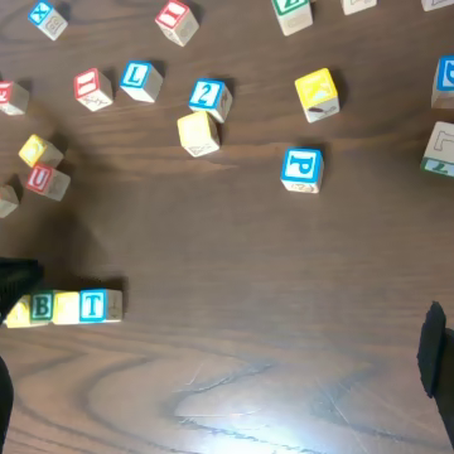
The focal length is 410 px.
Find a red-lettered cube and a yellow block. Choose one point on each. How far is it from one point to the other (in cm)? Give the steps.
Red-lettered cube: pixel (92, 83), depth: about 44.5 cm
Yellow block: pixel (314, 86), depth: about 35.3 cm
Offset in the image plane: about 22.0 cm
Depth offset = 44.5 - 35.3 = 9.2 cm
Total distance = sqrt(offset in the image plane^2 + depth offset^2) = sqrt(22.0^2 + 9.2^2) = 23.8 cm
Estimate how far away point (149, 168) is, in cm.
43.2
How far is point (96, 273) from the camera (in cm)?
42.7
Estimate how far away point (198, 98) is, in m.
0.392
